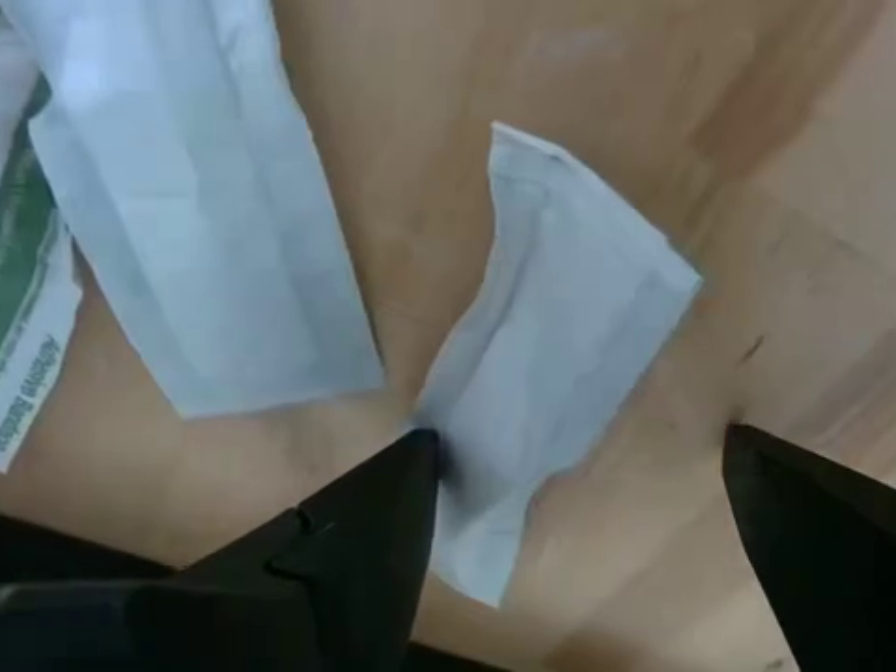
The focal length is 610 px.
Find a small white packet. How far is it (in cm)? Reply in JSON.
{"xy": [172, 139], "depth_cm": 7.3}
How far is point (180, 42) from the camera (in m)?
0.068
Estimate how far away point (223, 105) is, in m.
0.072
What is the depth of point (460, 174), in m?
0.081
